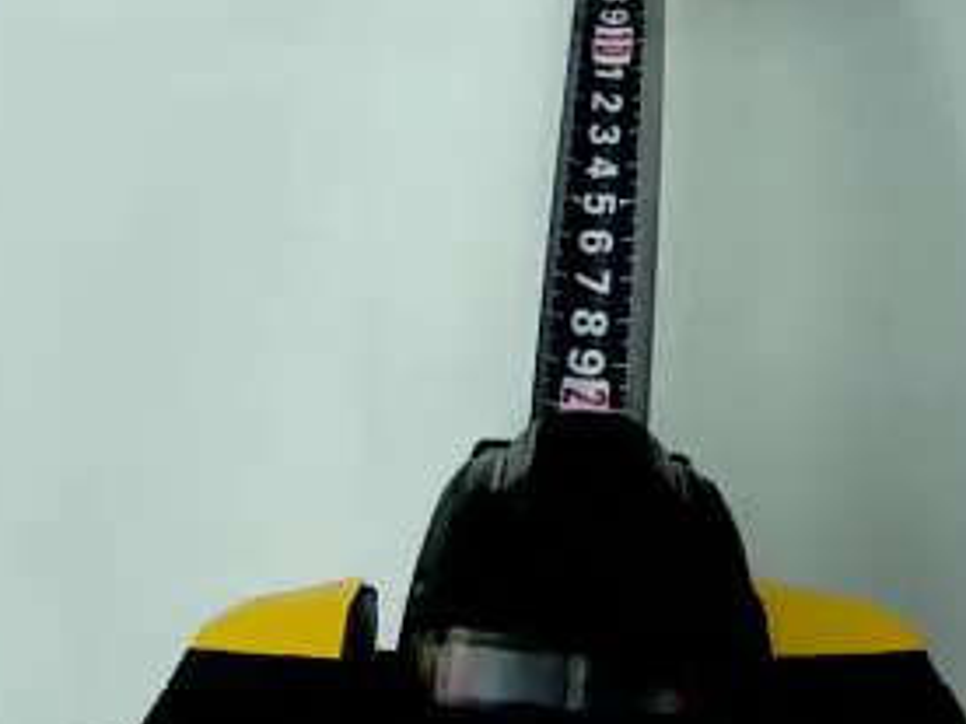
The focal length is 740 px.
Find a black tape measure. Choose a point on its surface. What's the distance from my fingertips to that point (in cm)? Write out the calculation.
Where the fingertips would meet: at (612, 602), depth: about 11.6 cm
Black tape measure: at (593, 365), depth: about 15.9 cm
Forward = object depth - fingertip depth = 15.9 - 11.6 = 4.3 cm
Right of the fingertips: about -0.3 cm
Down from the fingertips: about -3.5 cm
Distance = sqrt(forward^2 + right^2 + down^2) = sqrt(4.3^2 + (-0.3)^2 + (-3.5)^2) = 5.6 cm
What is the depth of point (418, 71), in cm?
20.1
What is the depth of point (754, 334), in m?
0.172
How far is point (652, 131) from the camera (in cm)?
18.8
